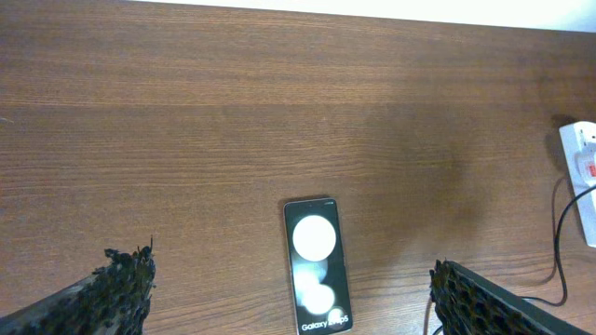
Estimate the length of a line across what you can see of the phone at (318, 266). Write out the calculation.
Actual span ~ 6.9 cm
Edge pixels: (291, 270), (344, 264)
Span in pixels = sqrt((344 - 291)**2 + (270 - 264)**2) = 53 px
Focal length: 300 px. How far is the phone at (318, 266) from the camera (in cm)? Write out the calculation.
Depth = focal length * actual span / span in pixels = 300 * 6.9 / 53 = 39.1 cm
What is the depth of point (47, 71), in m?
0.358
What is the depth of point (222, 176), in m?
0.381
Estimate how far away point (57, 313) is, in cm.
6.3
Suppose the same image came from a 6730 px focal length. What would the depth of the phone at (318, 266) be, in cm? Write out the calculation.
Depth = focal length * actual span / span in pixels = 6730 * 6.9 / 53 = 876.2 cm
